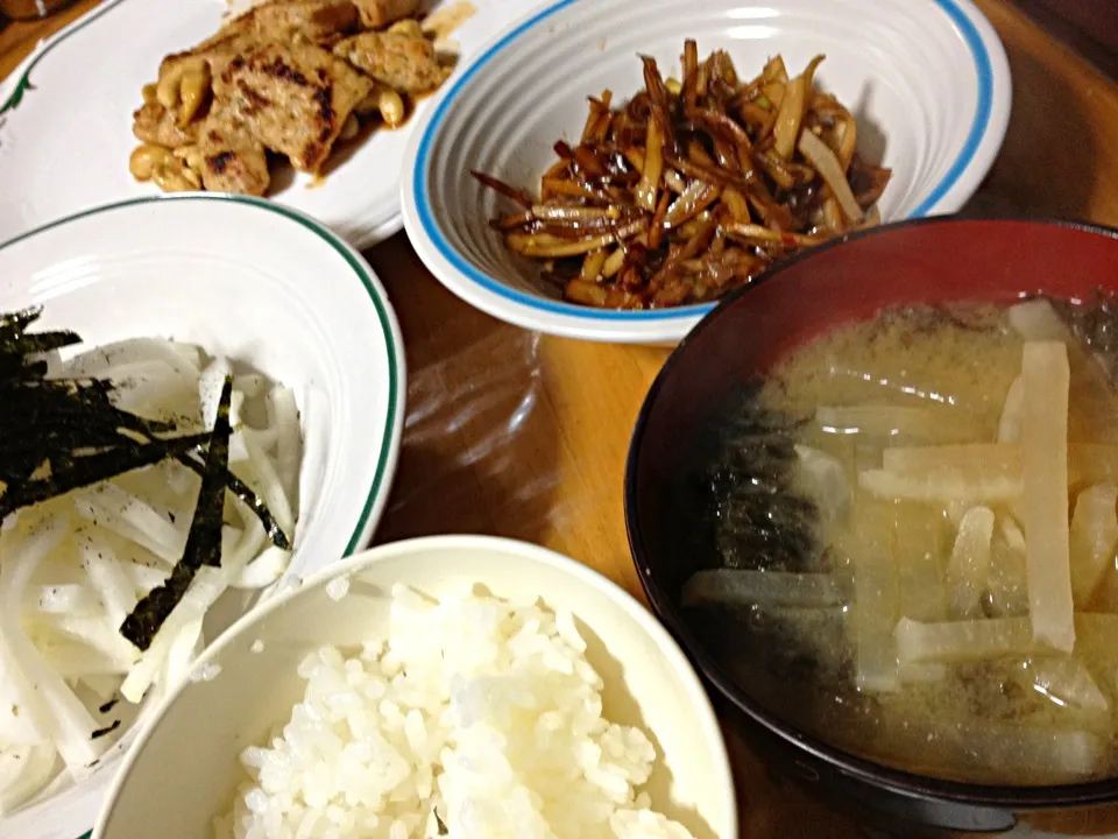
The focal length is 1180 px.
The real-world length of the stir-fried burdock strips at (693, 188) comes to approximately 85 millimetres.
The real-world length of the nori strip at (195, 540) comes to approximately 58 millimetres.
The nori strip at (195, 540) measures 7 millimetres across.
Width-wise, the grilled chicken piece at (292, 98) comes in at 38 millimetres.
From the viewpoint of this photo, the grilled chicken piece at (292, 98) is 317 millimetres away.
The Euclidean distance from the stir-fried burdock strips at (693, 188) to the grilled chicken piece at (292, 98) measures 116 millimetres.
